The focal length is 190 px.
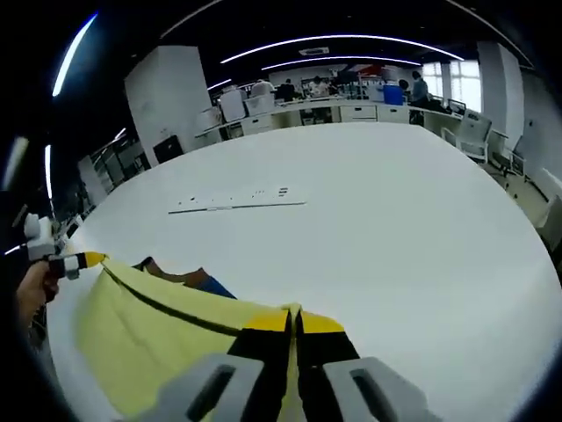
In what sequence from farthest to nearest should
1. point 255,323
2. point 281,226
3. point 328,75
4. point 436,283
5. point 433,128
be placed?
point 328,75 → point 433,128 → point 281,226 → point 436,283 → point 255,323

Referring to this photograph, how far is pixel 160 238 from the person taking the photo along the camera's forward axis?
0.877 ft

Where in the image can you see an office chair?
(474, 136)

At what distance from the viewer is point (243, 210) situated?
0.28m

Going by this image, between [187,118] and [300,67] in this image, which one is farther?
[300,67]

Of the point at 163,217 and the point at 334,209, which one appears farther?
the point at 163,217

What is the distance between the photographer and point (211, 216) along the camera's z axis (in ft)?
0.93

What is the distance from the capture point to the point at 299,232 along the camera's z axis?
0.703 feet

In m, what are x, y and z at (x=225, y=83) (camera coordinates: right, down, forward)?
(-2.006, -4.416, 4.195)

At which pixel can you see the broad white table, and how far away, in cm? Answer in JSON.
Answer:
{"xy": [404, 220], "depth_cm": 19.4}

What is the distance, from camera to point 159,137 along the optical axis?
78.65 inches

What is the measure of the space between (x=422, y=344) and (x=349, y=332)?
6.2 cm

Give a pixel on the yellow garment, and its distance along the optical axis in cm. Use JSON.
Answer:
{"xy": [149, 330], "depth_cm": 12.3}

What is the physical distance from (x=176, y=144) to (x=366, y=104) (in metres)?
2.43

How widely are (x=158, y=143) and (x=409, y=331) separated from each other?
313.1 cm

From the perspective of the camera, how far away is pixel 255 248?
0.21 metres

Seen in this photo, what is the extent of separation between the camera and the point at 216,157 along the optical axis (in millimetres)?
593

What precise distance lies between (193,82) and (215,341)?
3.52 meters

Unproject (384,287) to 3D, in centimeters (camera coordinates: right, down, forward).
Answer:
(8.1, 5.3, 13.9)

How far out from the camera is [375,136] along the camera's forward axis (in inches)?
18.44
